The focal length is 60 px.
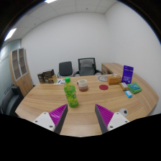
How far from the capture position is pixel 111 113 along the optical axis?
0.095m

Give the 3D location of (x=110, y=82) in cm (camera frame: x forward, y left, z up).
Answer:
(55.4, -28.1, -2.7)

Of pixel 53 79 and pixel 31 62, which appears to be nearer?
pixel 53 79

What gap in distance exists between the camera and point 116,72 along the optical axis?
33.81 inches

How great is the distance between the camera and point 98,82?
2.130 ft

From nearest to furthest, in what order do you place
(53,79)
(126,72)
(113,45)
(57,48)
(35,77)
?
1. (126,72)
2. (53,79)
3. (113,45)
4. (57,48)
5. (35,77)

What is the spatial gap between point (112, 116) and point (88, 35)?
6.405 feet

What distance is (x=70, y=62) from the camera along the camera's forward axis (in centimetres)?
157.1

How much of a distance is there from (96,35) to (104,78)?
151.3 centimetres

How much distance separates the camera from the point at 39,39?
1479 millimetres

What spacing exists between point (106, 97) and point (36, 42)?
101.46 inches

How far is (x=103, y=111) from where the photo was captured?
0.356 feet

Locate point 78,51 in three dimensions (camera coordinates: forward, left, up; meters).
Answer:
(1.706, 0.085, 0.842)

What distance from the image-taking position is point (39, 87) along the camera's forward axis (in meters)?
0.677

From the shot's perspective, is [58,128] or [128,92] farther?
[128,92]

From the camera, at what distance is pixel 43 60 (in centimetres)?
182.1

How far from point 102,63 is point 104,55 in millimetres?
493

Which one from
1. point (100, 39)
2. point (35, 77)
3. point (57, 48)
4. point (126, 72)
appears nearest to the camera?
point (126, 72)

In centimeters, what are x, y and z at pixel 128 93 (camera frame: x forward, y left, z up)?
(38.1, -38.5, -10.9)

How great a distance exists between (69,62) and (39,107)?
54.32 inches

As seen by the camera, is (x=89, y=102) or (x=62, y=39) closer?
(x=89, y=102)

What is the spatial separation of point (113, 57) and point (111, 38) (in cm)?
60.9

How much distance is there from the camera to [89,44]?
62.90 inches
